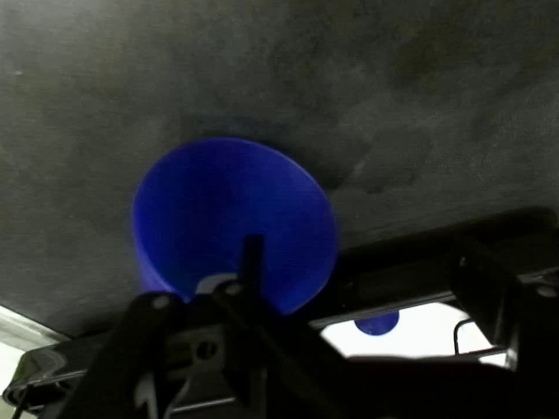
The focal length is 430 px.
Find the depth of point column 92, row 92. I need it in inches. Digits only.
6.6

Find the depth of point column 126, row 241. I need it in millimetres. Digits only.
240

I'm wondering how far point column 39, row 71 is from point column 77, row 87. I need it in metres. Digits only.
0.013

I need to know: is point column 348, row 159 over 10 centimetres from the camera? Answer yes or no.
Yes

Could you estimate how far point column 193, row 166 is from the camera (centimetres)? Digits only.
17.5

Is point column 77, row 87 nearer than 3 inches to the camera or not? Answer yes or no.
No

